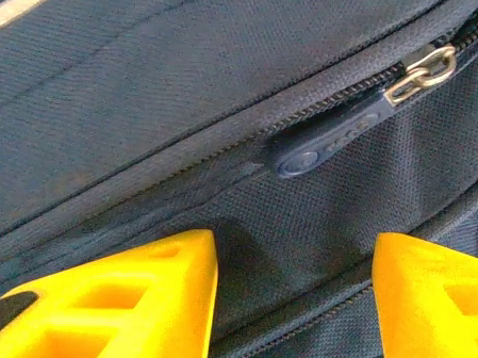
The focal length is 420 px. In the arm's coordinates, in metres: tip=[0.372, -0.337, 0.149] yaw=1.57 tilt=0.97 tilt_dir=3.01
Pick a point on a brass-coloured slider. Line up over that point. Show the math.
Brass-coloured slider: pixel (422, 75)
Where the gripper would land: (294, 255)
Error right in the image ≈ 0.021 m
Error up in the image ≈ 0.032 m
Image right, in the arm's axes = (cos(yaw), sin(yaw)) = (cos(1.57), sin(1.57)) = (0.001, 1.000)
Image up, in the arm's axes = (-sin(yaw), cos(yaw)) = (-1.000, 0.001)
Move = error right × image right + error up × image up = 0.021 × (0.001, 1.000) + 0.032 × (-1.000, 0.001) = (-0.032, 0.021) m
Goal = tip + move = (0.372, -0.337) + (-0.032, 0.021) = (0.340, -0.316) m
Length of the move = √((-0.032)² + 0.021²) = 0.038 m
Lined up already (within 0.02 m)? 0.038 ≥ 0.02, so no
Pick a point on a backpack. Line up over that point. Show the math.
Backpack: pixel (219, 9)
Where the gripper would land: (294, 255)
Error right in the image ≈ -0.022 m
Error up in the image ≈ 0.043 m
Image right, in the arm's axes = (cos(yaw), sin(yaw)) = (cos(1.57), sin(1.57)) = (0.001, 1.000)
Image up, in the arm's axes = (-sin(yaw), cos(yaw)) = (-1.000, 0.001)
Move = error right × image right + error up × image up = -0.022 × (0.001, 1.000) + 0.043 × (-1.000, 0.001) = (-0.043, -0.022) m
Goal = tip + move = (0.372, -0.337) + (-0.043, -0.022) = (0.329, -0.359) m
Length of the move = √((-0.043)² + (-0.022)²) = 0.048 m
Lined up already (within 0.02 m)? 0.048 ≥ 0.02, so no
